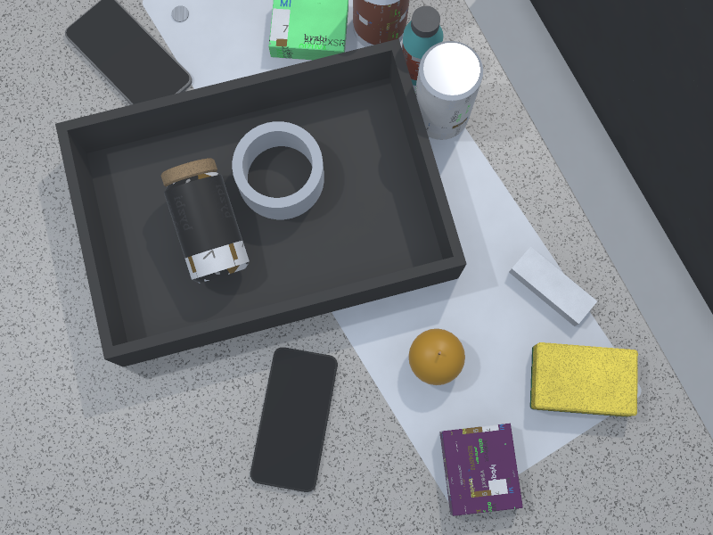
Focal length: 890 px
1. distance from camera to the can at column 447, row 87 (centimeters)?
90.9 cm
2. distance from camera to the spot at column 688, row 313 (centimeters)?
165.2 cm
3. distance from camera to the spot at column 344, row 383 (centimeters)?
96.6 cm
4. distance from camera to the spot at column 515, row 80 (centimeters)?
174.8 cm
